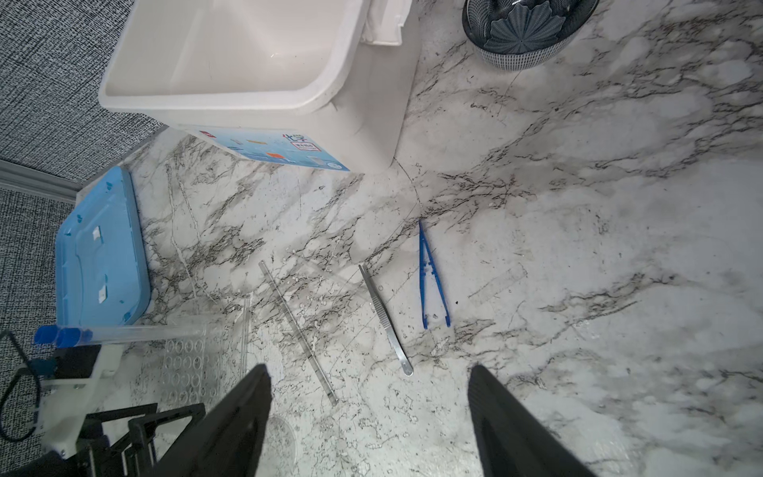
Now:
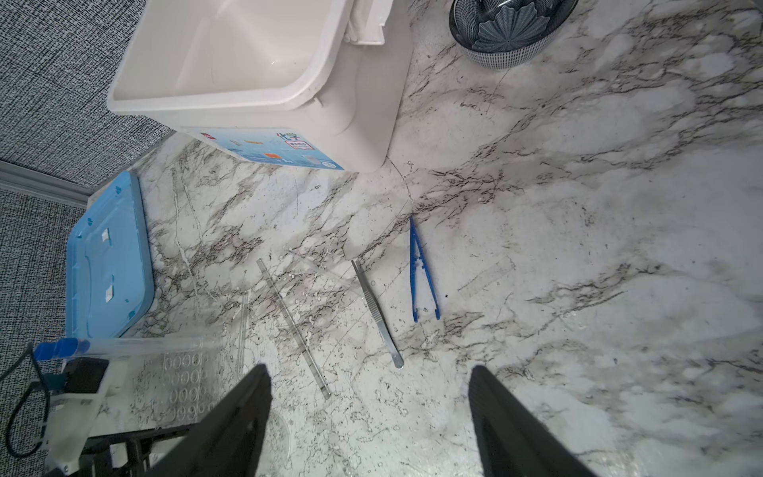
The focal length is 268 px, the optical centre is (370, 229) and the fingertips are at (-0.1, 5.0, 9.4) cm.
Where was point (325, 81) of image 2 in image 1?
[341, 85]
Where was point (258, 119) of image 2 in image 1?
[264, 121]
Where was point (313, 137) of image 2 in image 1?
[321, 139]
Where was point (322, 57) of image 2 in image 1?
[339, 59]
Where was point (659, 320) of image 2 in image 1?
[673, 331]
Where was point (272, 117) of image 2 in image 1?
[280, 120]
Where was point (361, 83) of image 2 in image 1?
[372, 83]
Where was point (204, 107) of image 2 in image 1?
[207, 108]
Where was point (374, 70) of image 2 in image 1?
[384, 69]
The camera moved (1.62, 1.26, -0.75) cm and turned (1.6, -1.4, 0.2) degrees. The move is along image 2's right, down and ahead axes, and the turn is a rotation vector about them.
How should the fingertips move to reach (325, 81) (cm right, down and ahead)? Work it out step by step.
In image 1: (341, 85)
Lens distortion: small
Corrected for the turn = (341, 85) rotated by (-1.6, 1.4, -0.2) degrees = (347, 95)
Shift in x = 347 − 325 = 22 px
Pixels from centre = 347 − 370 = -23 px
Depth = (focal length × move right − pixels from centre × move ahead) ÷ shift = (268 × 1.62 − (-23) × (-0.75)) ÷ 22 = (434.16 − 17.25) ÷ 22 = 416.91 ÷ 22 = 19.0 cm
Right of the camera ≈ -3.2 cm
Down from the camera ≈ -9.8 cm
Offset = (right, down, depth) − fingertips = (-3.2, -9.8, 19.0) − (-0.1, 5.0, 9.4) = (-3.1, -14.8, 9.6) cm
Would closing now pinch that exact spot? no
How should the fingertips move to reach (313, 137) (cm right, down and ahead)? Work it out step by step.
In image 1: (321, 139)
Lens distortion: small
Corrected for the turn = (321, 139) rotated by (-1.6, 1.4, -0.2) degrees = (328, 148)
Shift in x = 328 − 313 = 15 px
Pixels from centre = 328 − 370 = -42 px
Depth = (focal length × move right − pixels from centre × move ahead) ÷ shift = (268 × 1.62 − (-42) × (-0.75)) ÷ 15 = (434.16 − 31.5) ÷ 15 = 402.66 ÷ 15 = 26.8 cm
Right of the camera ≈ -5.7 cm
Down from the camera ≈ -8.6 cm
Offset = (right, down, depth) − fingertips = (-5.7, -8.6, 26.8) − (-0.1, 5.0, 9.4) = (-5.6, -13.6, 17.4) cm
Would closing now pinch that exact spot? no
